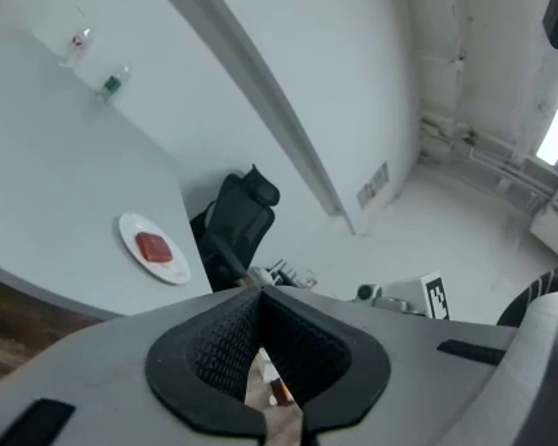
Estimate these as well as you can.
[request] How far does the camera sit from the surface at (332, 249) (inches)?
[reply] Maybe 107.9 in.
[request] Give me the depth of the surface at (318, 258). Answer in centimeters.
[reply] The depth is 275.0 cm.
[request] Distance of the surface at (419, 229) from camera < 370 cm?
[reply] Yes
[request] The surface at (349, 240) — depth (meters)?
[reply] It's about 2.840 m away.
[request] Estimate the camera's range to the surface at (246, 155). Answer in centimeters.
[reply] 127.3 cm or so.
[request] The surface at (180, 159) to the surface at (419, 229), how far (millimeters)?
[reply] I'd say 2805 mm.
